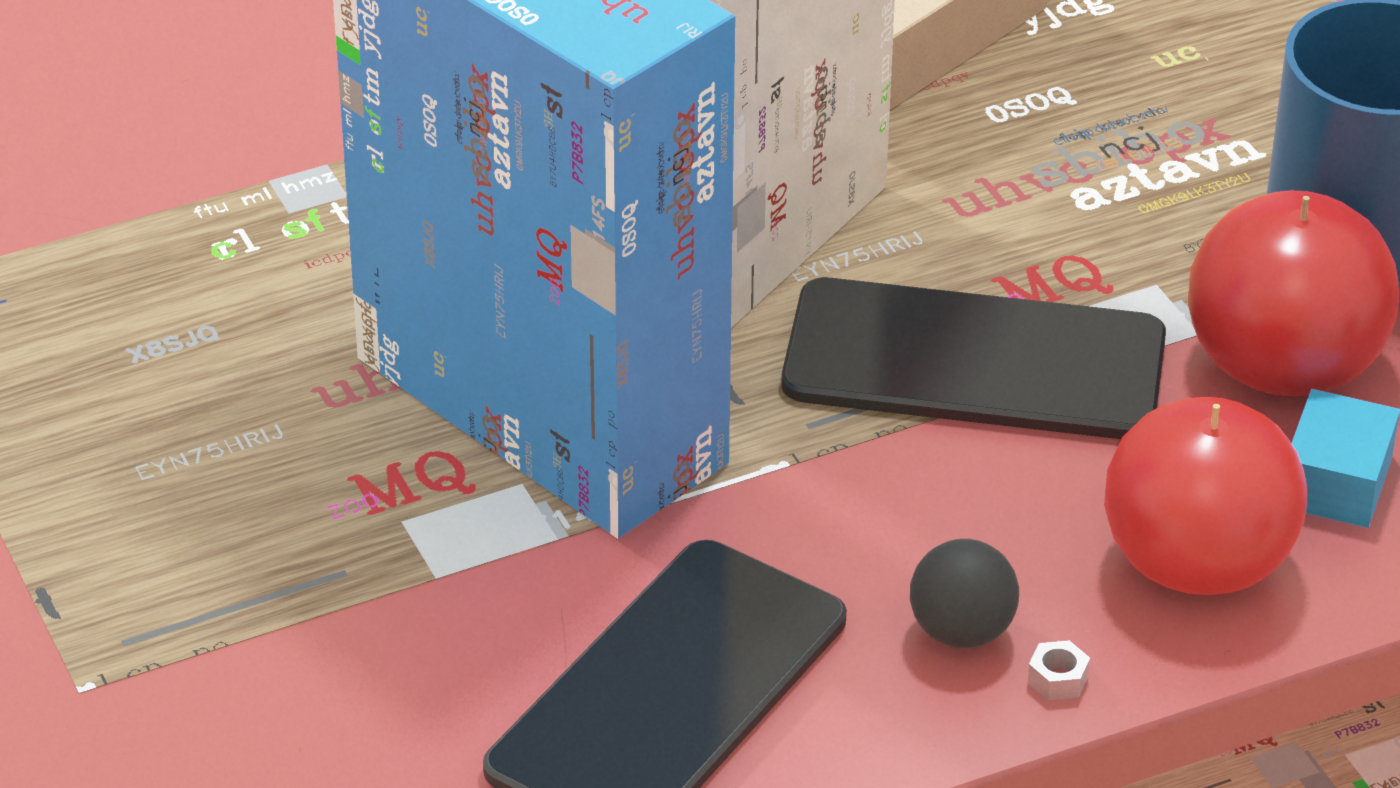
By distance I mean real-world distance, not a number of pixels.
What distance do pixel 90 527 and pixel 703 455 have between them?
9.14 inches

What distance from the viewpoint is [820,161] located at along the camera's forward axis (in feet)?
5.21

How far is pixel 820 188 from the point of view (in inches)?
62.86

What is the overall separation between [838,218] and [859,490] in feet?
0.51

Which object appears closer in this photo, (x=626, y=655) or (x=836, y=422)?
(x=626, y=655)

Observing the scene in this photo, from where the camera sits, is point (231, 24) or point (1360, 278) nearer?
point (1360, 278)

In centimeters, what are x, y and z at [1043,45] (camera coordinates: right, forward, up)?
(14.9, 172.3, 15.1)

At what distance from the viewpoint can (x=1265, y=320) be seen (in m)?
1.50

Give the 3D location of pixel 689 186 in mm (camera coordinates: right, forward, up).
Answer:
(-4, 1410, 74)

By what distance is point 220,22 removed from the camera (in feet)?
5.69

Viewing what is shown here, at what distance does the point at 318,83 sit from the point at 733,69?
35.2 cm

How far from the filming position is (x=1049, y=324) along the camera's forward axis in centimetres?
157.1

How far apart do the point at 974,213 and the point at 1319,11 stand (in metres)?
0.17

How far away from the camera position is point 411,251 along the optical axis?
1.50 metres

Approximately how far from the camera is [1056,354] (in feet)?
5.11

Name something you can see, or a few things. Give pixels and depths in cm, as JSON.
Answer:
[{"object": "phone", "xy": [973, 357], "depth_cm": 155.6}, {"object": "ball", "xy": [964, 593], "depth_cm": 142.1}]

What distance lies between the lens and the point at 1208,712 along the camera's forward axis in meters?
1.43

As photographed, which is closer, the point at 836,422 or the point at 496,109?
the point at 496,109
